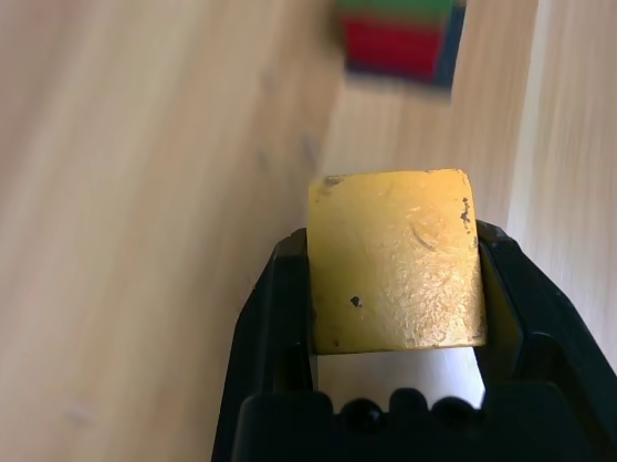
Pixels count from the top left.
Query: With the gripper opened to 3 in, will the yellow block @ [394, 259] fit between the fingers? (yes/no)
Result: yes
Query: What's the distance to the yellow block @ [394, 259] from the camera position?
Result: 10.5 cm
